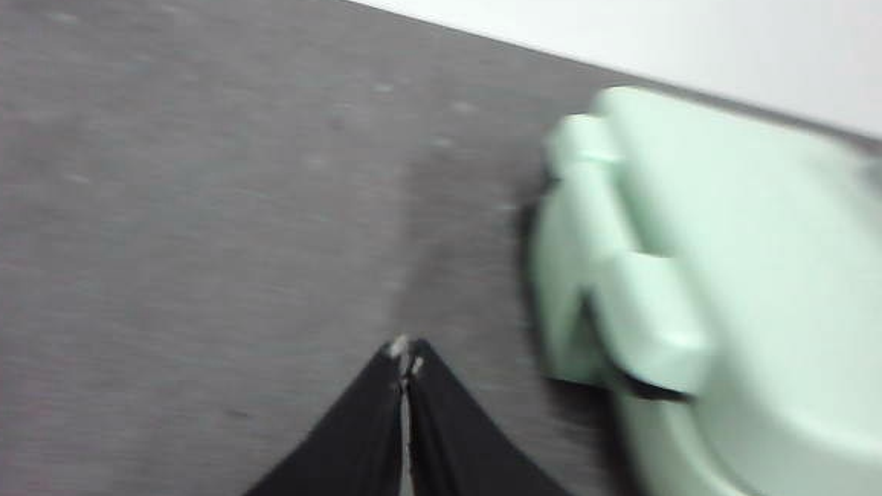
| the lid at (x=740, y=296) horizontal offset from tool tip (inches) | right: 4.5 |
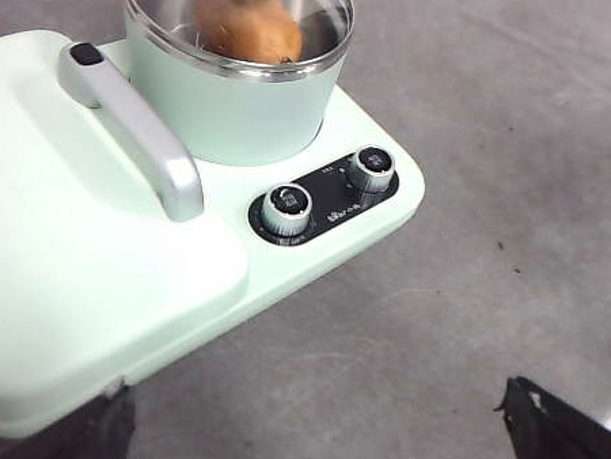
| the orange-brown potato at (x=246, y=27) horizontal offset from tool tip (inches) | left: 2.1 |
